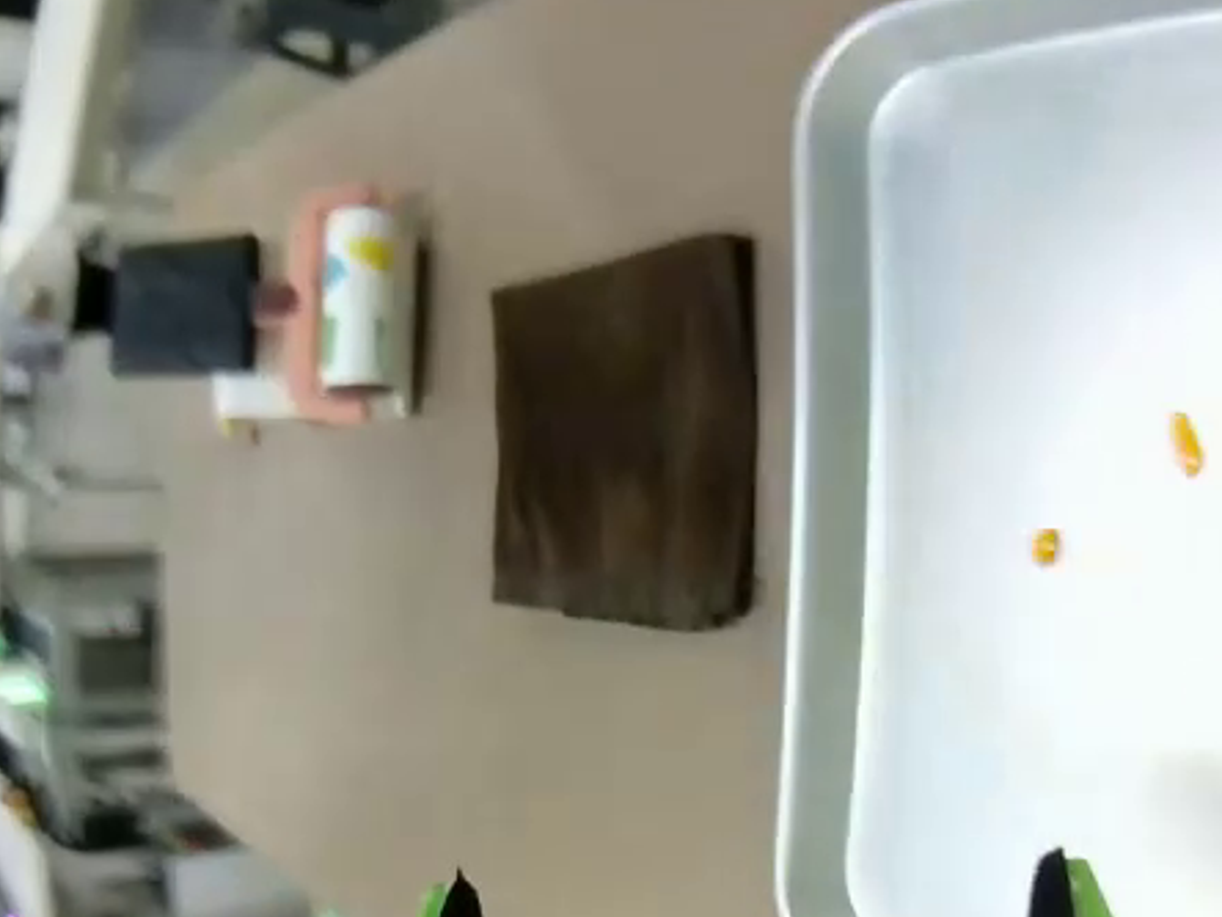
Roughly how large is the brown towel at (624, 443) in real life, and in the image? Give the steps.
Real size ≈ 15.7 cm
Edges: (624, 260), (624, 620)
Size in the image = 620 - 260 = 360 px
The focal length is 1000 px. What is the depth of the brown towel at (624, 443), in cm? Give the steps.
Distance from the camera = focal length * real size / size in the image = 1000 * 15.7 / 360 = 43.6 cm
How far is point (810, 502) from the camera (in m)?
0.334
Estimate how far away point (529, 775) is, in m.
0.497
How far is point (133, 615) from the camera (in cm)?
220.7
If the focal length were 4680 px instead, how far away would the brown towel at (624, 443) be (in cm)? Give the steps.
Distance from the camera = focal length * real size / size in the image = 4680 * 15.7 / 360 = 204.1 cm
